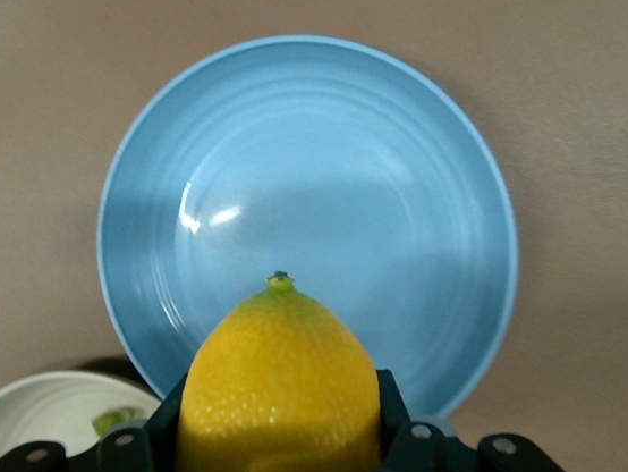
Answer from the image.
<question>Pixel (223, 197) — depth? No need to be exact.</question>
<answer>Pixel (223, 197) lies at roughly 23 cm from the camera.</answer>
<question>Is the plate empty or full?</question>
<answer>The plate looks empty.</answer>
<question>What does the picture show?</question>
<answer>A yellow lemon is held between dark gripper fingers in front of a light blue plate on a brownish surface, with part of a white dish at the lower left.</answer>
<question>What is the distance between the camera and the lemon near (280, 395)? No need to be exact.</question>
<answer>The lemon near (280, 395) sits 11 cm from the camera.</answer>
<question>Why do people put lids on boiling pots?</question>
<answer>A lid traps heat, so the water boils faster.</answer>
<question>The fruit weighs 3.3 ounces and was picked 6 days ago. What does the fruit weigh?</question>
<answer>3.3 ounces</answer>
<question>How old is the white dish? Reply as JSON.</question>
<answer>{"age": null, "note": "can't tell from the photo"}</answer>
